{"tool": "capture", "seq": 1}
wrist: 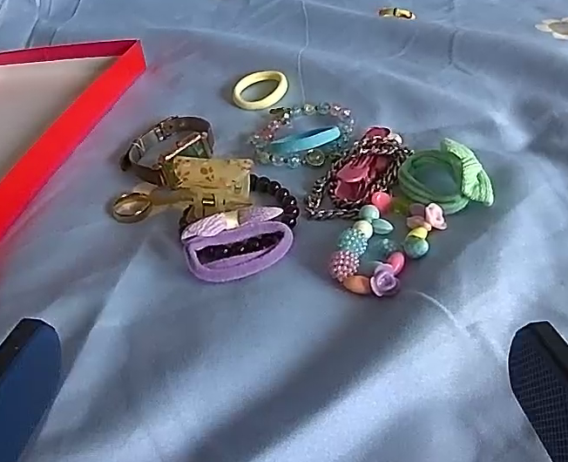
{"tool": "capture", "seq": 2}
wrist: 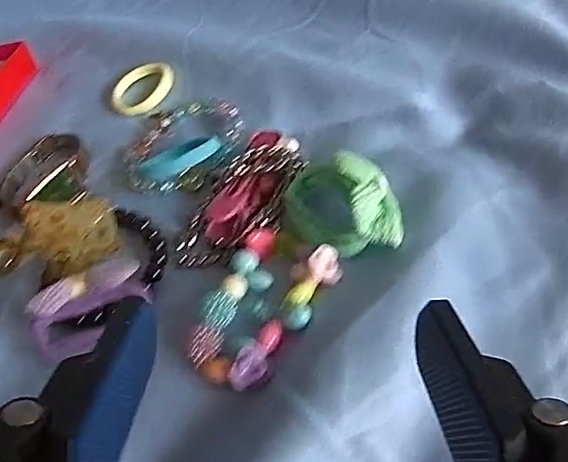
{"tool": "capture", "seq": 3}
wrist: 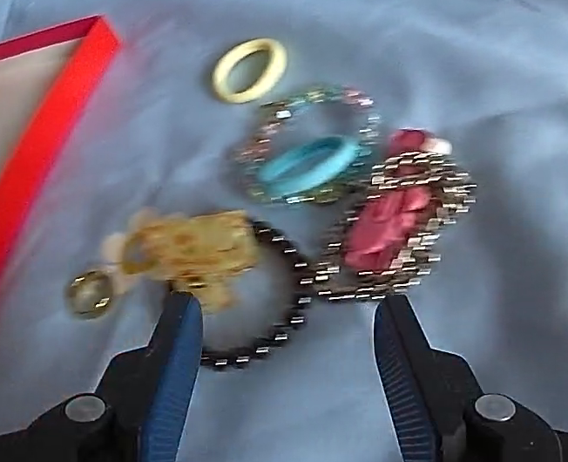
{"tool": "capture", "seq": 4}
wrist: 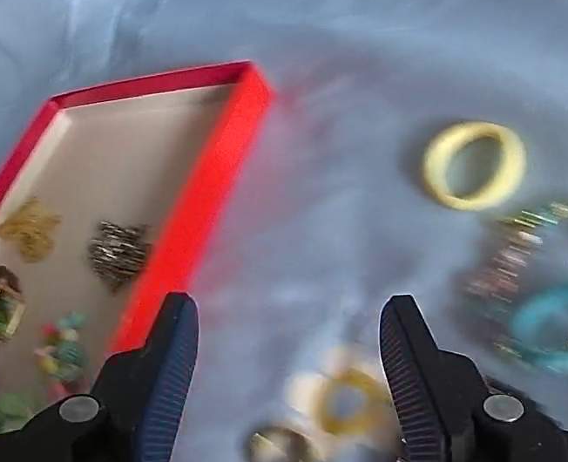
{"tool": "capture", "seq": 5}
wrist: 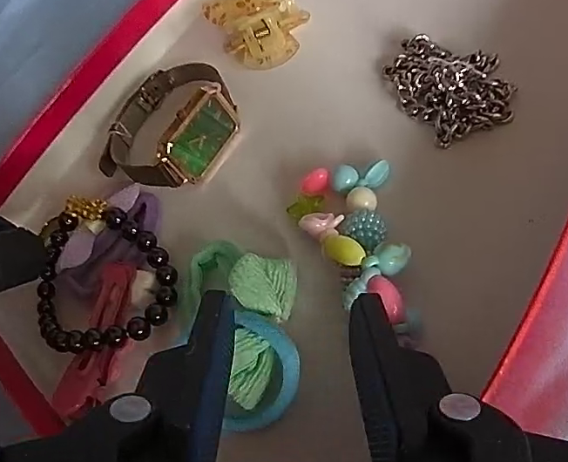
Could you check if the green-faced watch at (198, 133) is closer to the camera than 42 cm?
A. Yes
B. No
A
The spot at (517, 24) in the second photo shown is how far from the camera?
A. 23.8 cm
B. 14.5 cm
A
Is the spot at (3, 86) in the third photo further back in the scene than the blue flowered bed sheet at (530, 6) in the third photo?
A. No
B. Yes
B
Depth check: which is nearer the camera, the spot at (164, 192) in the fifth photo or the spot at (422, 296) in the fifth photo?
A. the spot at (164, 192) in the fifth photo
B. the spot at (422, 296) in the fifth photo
B
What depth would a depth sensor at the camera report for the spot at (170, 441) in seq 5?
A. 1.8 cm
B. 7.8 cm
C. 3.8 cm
B
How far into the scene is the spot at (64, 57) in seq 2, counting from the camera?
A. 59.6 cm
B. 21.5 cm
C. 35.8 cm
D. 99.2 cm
C
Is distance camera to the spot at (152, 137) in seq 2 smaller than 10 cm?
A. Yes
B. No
B
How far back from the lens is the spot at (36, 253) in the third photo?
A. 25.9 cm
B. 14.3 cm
A
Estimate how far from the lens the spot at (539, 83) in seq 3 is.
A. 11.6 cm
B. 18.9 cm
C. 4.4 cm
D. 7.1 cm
B
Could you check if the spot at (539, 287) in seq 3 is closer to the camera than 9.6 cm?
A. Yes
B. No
B
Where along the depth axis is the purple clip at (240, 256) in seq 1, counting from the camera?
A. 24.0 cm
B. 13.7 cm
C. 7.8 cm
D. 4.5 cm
A
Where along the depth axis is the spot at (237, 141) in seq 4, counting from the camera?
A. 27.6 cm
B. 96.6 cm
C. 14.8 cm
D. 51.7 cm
A
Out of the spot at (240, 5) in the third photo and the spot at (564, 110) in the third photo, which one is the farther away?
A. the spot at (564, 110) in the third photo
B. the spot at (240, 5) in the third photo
B
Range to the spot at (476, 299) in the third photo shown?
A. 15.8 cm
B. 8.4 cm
A
